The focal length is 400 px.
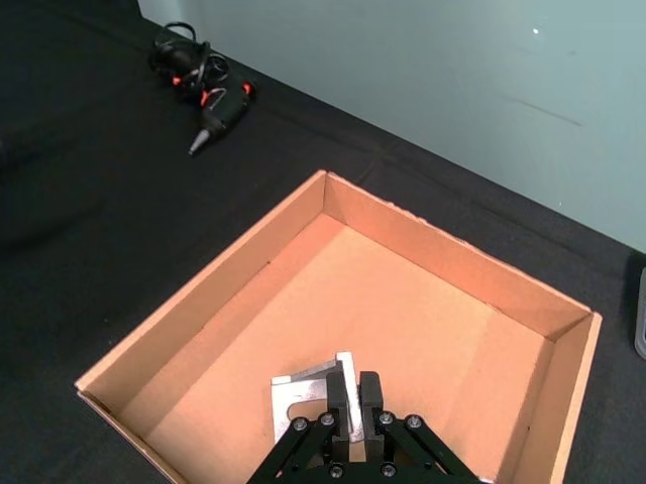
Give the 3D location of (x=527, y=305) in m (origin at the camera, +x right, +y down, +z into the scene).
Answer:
(0.132, 0.040, 0.254)

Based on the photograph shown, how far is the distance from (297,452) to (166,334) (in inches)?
4.77

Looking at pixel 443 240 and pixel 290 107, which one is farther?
pixel 290 107

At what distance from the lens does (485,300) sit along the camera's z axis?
272 mm

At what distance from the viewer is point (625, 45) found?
0.455 m

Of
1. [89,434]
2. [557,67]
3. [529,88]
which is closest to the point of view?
[89,434]

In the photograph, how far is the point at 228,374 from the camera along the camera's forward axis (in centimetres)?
22.6

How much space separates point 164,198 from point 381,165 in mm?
187

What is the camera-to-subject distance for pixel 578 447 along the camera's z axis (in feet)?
0.719

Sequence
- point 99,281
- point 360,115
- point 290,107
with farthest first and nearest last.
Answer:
1. point 360,115
2. point 290,107
3. point 99,281

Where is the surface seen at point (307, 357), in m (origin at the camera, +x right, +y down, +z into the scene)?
(-0.009, 0.068, 0.237)

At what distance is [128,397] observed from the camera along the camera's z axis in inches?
8.26

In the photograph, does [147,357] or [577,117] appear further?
[577,117]

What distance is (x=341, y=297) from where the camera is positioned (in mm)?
266

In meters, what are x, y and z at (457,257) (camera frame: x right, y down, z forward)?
(0.090, 0.010, 0.264)

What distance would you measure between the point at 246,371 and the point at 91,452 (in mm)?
84

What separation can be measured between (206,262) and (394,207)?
0.445 ft

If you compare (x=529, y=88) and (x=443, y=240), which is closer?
(x=443, y=240)

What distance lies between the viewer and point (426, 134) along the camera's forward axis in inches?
27.20

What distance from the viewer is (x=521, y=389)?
0.772 ft

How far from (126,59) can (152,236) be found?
0.902 ft

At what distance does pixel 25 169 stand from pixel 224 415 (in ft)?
0.873

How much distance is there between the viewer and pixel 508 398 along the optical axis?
231 millimetres
